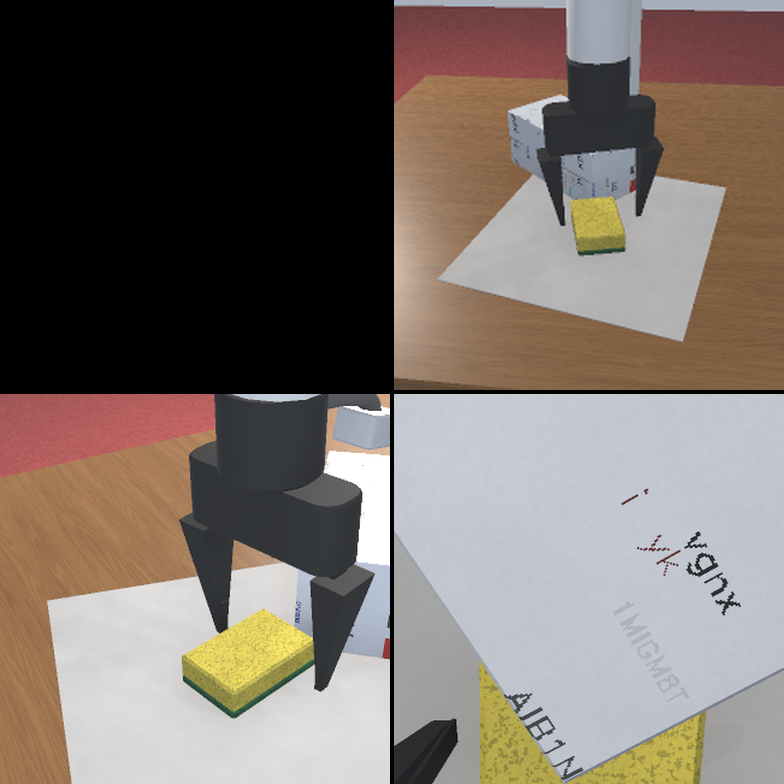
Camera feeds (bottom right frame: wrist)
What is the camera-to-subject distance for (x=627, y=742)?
0.081 m

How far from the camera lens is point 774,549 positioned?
7.1 centimetres

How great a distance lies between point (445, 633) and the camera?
0.172 metres

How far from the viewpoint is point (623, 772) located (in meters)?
0.150
